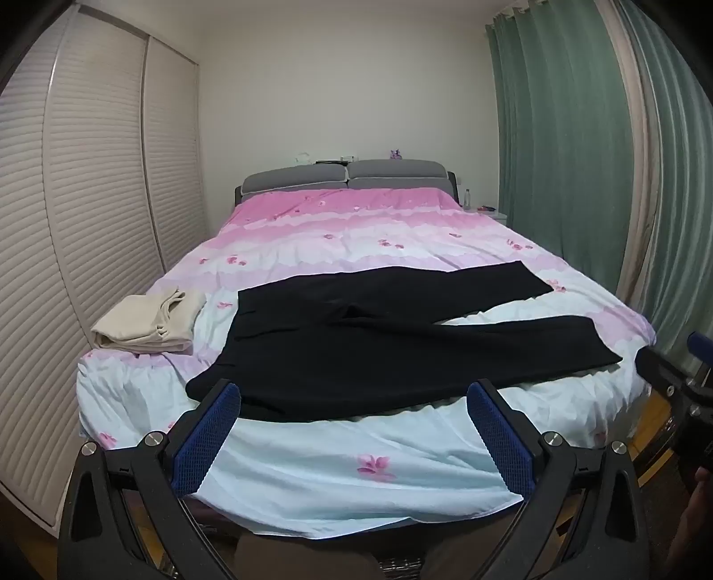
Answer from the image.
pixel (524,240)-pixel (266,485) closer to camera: pixel (266,485)
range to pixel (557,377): 0.419 meters
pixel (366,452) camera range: 0.317 meters
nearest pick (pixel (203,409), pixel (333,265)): pixel (203,409)
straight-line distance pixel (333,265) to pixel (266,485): 0.700 meters
